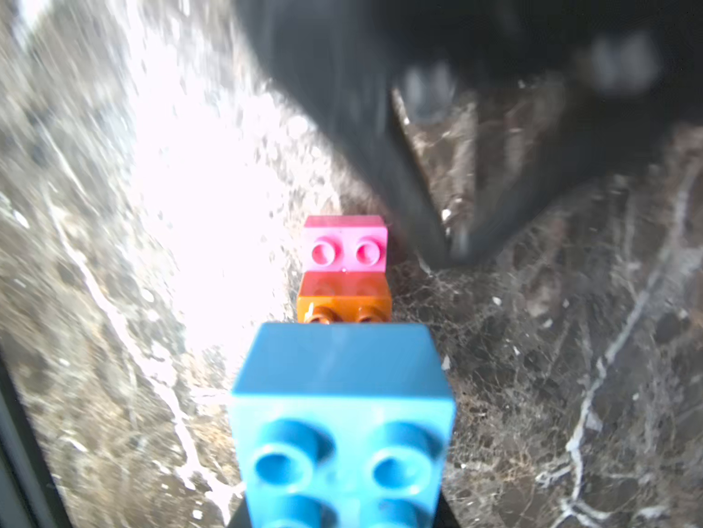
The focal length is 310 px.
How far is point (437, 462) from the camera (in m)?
0.052
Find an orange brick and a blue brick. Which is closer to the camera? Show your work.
Orange brick: pixel (340, 297), depth ~ 10.4 cm
Blue brick: pixel (343, 406), depth ~ 4.8 cm
Compare the depths: 4.8 < 10.4
Closer: blue brick
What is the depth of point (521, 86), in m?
0.132
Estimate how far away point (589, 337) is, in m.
0.161
